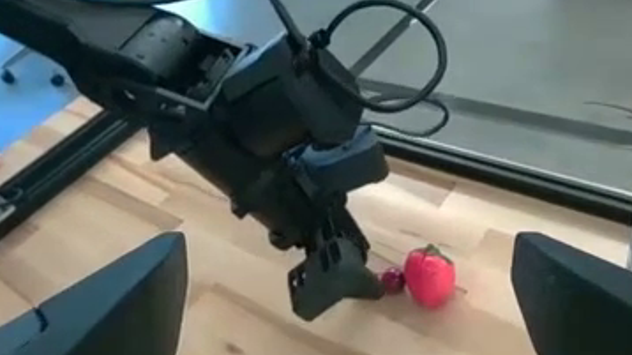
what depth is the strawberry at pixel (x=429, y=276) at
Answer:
48.5 cm
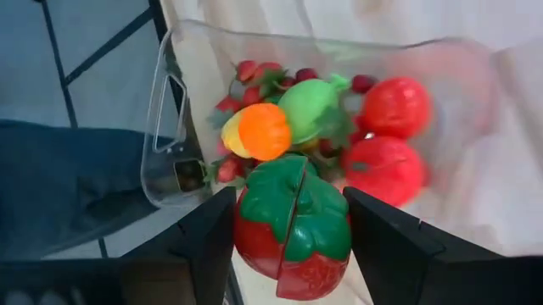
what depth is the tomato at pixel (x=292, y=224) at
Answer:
8.0 cm
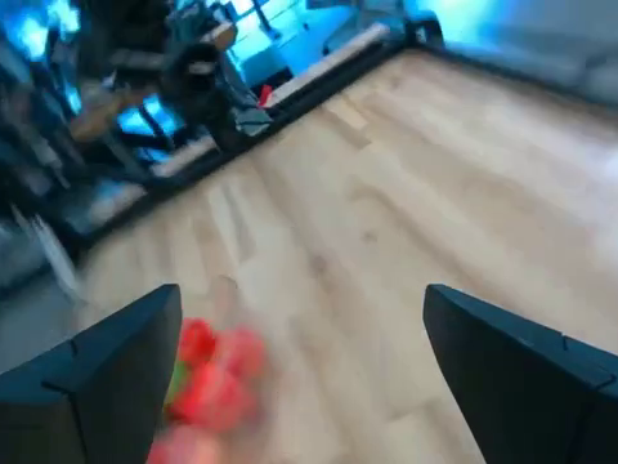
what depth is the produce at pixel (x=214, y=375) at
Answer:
36.7 cm
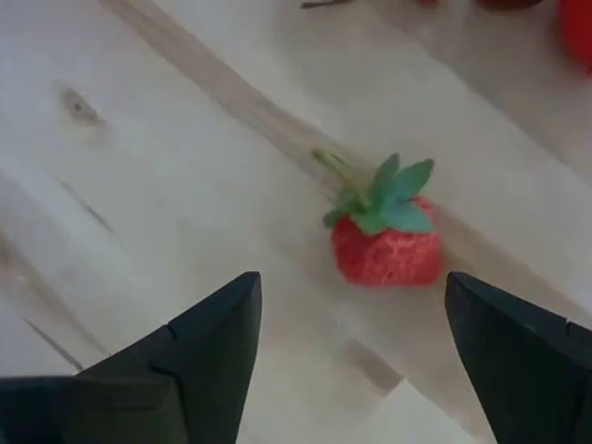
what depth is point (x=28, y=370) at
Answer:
17.4 cm
